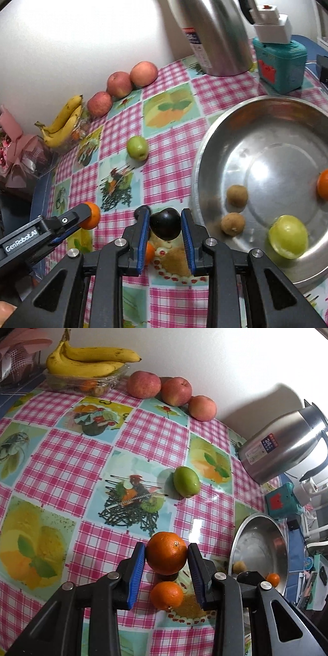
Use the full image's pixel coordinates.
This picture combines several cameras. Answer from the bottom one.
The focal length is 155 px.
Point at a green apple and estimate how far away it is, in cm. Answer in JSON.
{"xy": [186, 481], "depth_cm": 22.0}
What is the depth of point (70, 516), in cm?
17.1
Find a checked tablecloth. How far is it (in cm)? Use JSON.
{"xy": [66, 469], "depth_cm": 18.5}
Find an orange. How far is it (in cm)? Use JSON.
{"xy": [166, 556], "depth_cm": 11.0}
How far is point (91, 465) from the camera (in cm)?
20.3
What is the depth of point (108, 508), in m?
0.195
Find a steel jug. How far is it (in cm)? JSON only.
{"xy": [285, 443], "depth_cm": 24.4}
